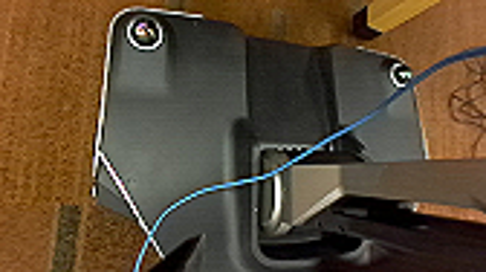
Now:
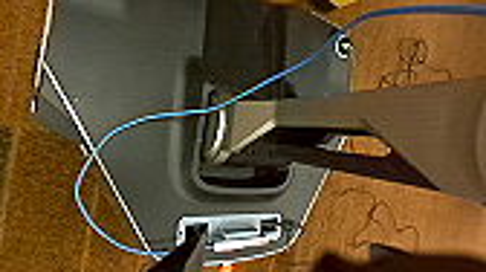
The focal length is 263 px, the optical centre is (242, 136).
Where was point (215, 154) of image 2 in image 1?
[275, 226]
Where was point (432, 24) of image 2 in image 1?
out of view
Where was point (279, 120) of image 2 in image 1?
[346, 188]
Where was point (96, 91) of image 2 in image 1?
[148, 170]
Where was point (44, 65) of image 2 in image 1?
[100, 153]
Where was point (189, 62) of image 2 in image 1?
[235, 124]
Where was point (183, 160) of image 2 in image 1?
[241, 233]
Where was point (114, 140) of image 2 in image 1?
[168, 219]
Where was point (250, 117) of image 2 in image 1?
[310, 184]
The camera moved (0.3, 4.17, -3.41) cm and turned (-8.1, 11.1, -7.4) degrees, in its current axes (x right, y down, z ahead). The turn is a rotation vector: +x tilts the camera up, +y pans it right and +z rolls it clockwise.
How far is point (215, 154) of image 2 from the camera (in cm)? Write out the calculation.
Match in image 1: (275, 226)
Lens distortion: small
With the camera's turn undone = (275, 226) rotated by (8.1, -11.1, 7.4) degrees = (215, 186)
Shift in y = 186 − 154 = 32 px
Pixels from centre = 186 − 136 = 50 px
Depth = (focal length × move down − pixels from centre × move ahead) / shift = (263 × 4.17 − 50 × (-3.41)) / 32 = (1096.71 − (-170.5)) / 32 = 1267.21 / 32 = 39.6 cm
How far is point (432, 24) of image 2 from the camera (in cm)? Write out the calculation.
Match in image 1: out of view, so can't triangulate
Depth ≈ 139.9 cm
